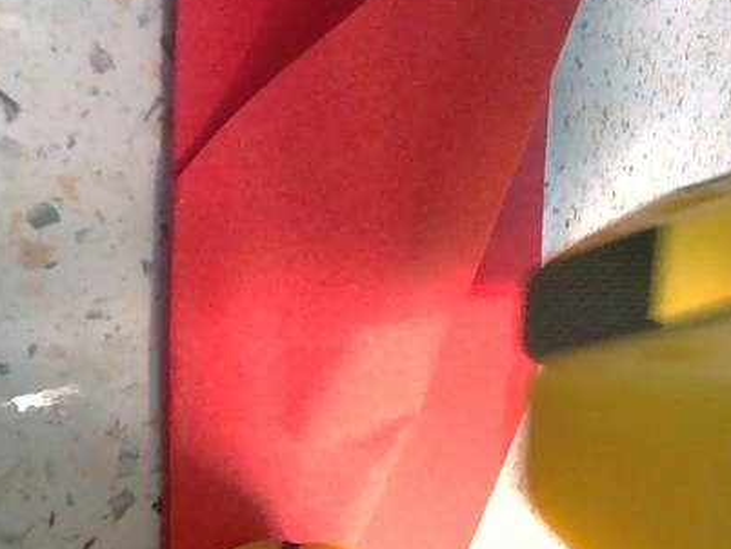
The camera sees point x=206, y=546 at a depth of 8.1 cm.
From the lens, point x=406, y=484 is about 11.7 cm away.
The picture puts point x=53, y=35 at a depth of 6.0 cm.
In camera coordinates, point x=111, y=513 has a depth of 7.1 cm.
